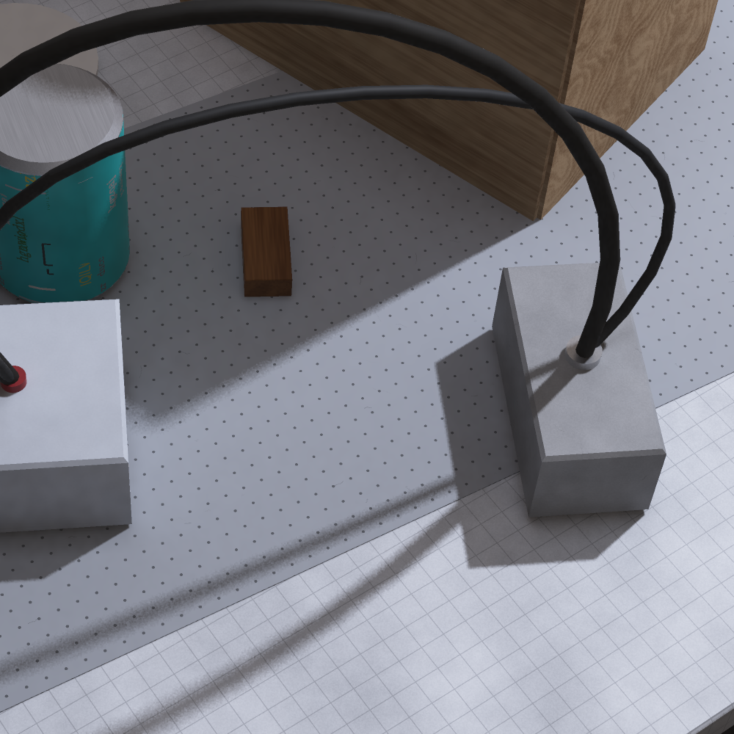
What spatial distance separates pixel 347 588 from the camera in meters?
0.955

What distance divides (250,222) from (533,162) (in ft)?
0.504

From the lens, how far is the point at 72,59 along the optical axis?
114.4cm

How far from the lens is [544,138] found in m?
1.047

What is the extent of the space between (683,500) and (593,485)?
59 millimetres

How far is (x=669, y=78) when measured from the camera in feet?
3.799

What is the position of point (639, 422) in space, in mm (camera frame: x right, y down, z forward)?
(130, 26, 957)

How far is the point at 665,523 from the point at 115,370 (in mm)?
279

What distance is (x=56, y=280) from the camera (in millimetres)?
1020

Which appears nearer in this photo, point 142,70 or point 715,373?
point 715,373

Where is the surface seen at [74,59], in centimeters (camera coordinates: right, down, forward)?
(-16.7, -17.5, 114.4)

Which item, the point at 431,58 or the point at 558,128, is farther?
the point at 431,58

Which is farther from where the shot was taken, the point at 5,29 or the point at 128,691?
the point at 5,29

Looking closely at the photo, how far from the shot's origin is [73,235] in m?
0.995

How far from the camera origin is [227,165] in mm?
1108

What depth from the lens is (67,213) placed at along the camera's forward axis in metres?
0.981

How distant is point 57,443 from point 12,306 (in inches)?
3.30

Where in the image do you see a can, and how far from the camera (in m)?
(78, 210), 0.982 m
